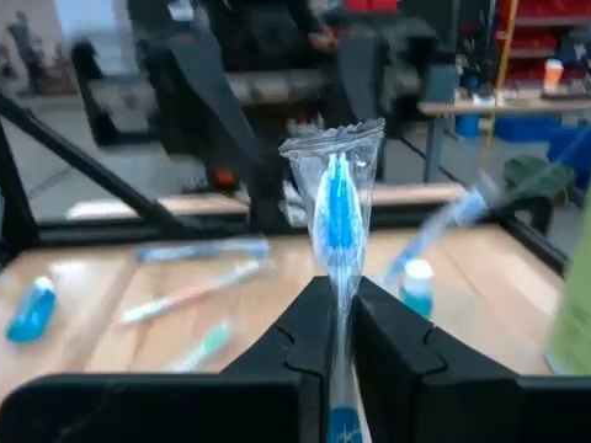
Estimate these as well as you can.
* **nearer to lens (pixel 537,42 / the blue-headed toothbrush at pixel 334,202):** the blue-headed toothbrush at pixel 334,202
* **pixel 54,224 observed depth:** 62.2 centimeters
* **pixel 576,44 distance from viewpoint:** 395.1 centimeters
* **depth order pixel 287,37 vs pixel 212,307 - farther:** pixel 212,307
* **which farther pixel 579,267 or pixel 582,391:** pixel 579,267
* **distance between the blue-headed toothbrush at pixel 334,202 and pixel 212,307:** 37.5 centimeters
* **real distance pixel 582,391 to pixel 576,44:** 515.2 centimeters
